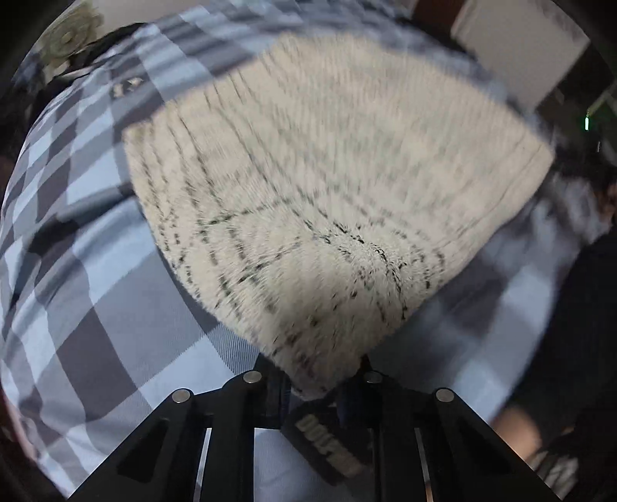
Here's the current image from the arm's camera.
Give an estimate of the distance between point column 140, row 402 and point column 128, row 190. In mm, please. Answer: Approx. 166 millimeters
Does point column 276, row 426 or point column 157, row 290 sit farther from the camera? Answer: Point column 157, row 290
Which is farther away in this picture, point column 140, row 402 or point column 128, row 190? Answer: Point column 128, row 190
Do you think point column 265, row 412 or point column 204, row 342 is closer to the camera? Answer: Point column 265, row 412
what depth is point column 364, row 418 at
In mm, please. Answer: Approx. 67 millimeters
